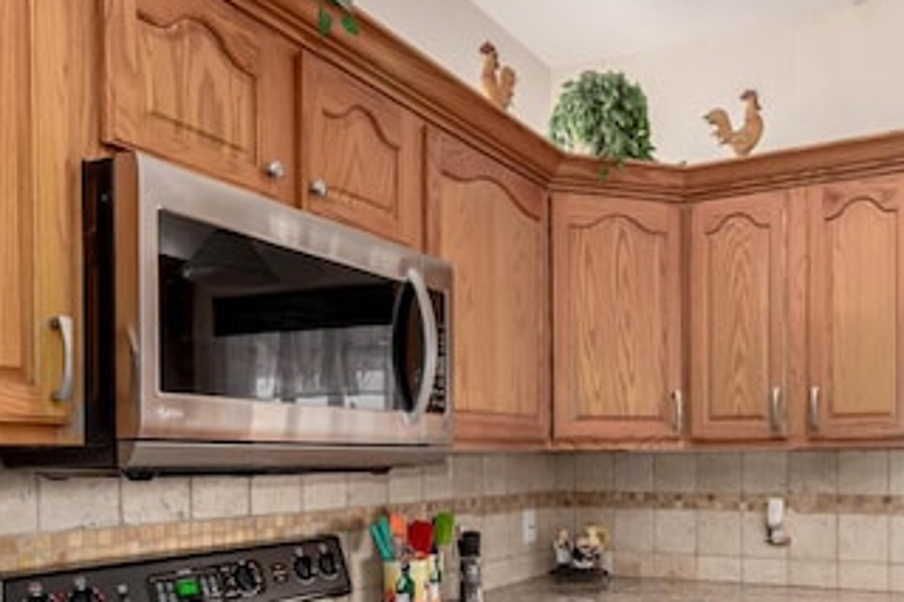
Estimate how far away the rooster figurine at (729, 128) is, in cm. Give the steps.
Edge pixels: (710, 133), (761, 103)
Actual size ≈ 17.6 cm
Size in pixels = √((761 - 710)² + (133 - 103)²) = 59 px
Focal length ≈ 880 px
Depth = focal length × actual size / size in pixels = 880 × 17.6 / 59 = 262.5 cm
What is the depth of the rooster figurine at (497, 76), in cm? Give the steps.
Edge pixels: (494, 44), (498, 107)
Actual size ≈ 17.3 cm
Size in pixels = √((498 - 494)² + (107 - 44)²) = 63 px
Depth = focal length × actual size / size in pixels = 880 × 17.3 / 63 = 241.7 cm
